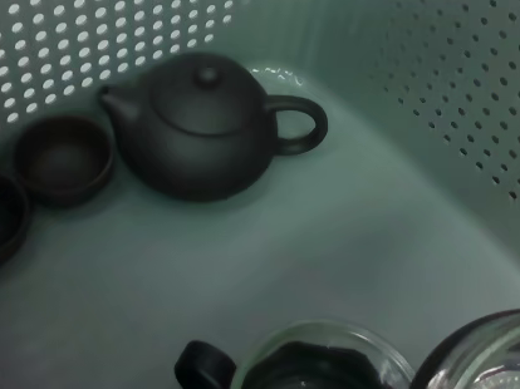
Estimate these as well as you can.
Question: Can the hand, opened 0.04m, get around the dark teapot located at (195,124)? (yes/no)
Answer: no

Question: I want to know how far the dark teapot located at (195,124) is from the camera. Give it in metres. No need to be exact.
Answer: Its depth is about 0.35m.

